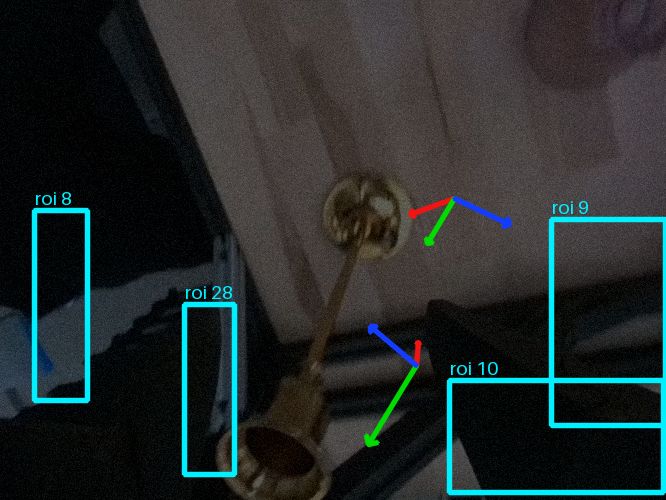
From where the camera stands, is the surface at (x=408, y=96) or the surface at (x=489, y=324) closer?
The surface at (x=489, y=324).
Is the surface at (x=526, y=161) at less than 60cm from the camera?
Yep.
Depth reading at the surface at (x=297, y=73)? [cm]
Roughly 31.8cm.
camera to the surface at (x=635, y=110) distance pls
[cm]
Roughly 28.9cm.
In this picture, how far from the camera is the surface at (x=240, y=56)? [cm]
Roughly 32.1cm.
